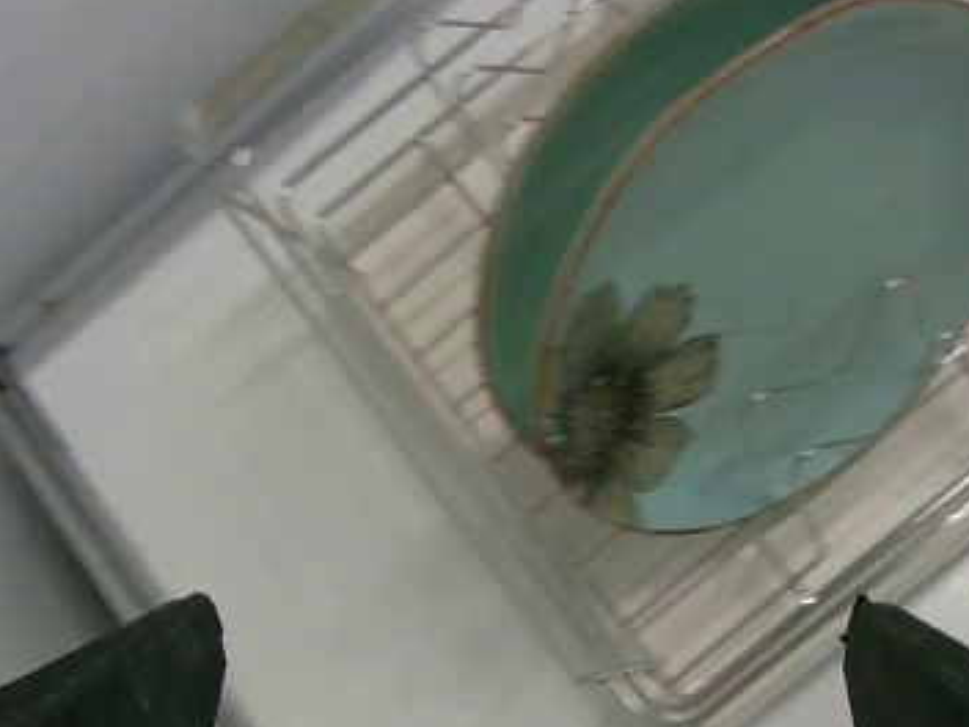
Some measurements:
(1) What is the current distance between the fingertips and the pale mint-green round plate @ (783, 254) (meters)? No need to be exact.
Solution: 0.23
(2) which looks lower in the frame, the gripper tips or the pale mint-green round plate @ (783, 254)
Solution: the gripper tips
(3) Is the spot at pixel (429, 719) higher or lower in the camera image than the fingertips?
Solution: lower
